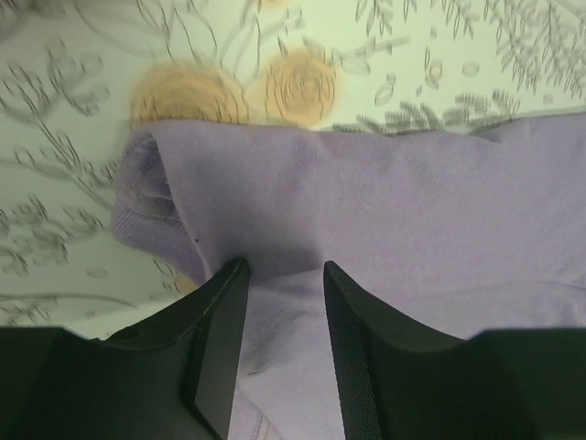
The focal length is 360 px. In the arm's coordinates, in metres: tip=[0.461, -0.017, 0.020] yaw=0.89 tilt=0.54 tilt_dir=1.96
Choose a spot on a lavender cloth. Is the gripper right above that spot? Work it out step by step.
Lavender cloth: pixel (412, 202)
Spot straight below the gripper: (281, 264)
Error right in the picture ≈ 0.059 m
Error up in the picture ≈ 0.022 m
Picture right, in the arm's axes = (cos(yaw), sin(yaw)) = (cos(0.89), sin(0.89)) = (0.629, 0.777)
Picture up, in the arm's axes = (-sin(yaw), cos(yaw)) = (-0.777, 0.629)
Move = error right × picture right + error up × picture up = 0.059 × (0.629, 0.777) + 0.022 × (-0.777, 0.629) = (0.020, 0.060) m
Goal = tip + move = (0.461, -0.017) + (0.020, 0.060) = (0.481, 0.043) m
Distance to move = √(0.020² + 0.060²) = 0.063 m
Lined up (within 0.02 m)? 0.063 ≥ 0.02, so no
